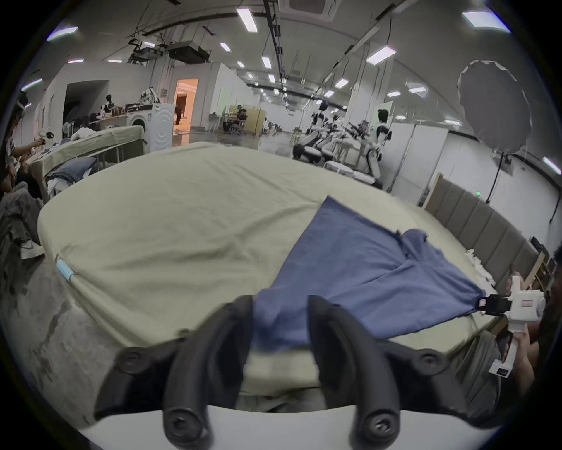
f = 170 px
[INFO] sensor-to-point (371,147) distance (cm): 225.1
[INFO] camera proximity point (164,194) vs point (368,237): point (164,194)
[INFO] point (206,245) camera distance (cm): 23.5
